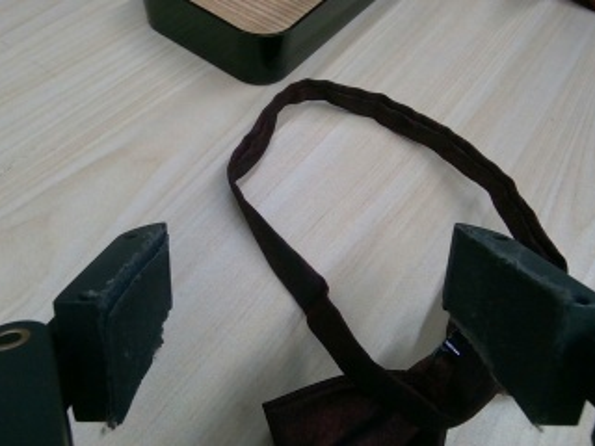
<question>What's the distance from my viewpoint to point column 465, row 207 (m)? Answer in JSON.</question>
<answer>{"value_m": 0.186}</answer>
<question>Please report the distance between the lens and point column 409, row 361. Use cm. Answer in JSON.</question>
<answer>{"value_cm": 14.8}</answer>
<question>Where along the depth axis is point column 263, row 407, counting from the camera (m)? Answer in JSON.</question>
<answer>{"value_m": 0.131}</answer>
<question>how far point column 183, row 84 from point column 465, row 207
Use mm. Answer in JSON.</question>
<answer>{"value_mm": 151}</answer>
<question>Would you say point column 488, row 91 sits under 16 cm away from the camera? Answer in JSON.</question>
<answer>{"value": false}</answer>
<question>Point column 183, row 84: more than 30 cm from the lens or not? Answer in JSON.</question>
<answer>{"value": false}</answer>
